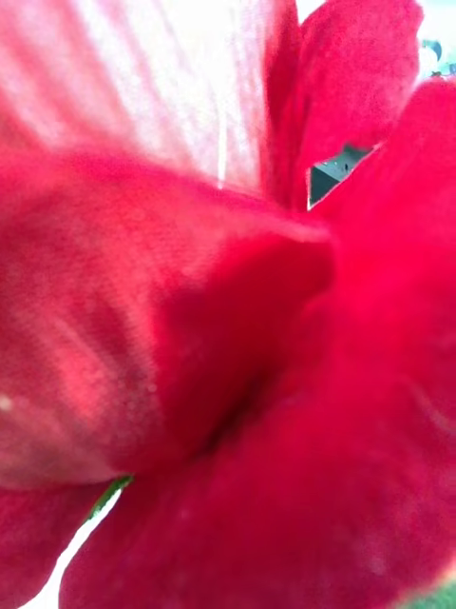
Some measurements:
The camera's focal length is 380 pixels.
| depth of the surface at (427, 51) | 1.158 m |
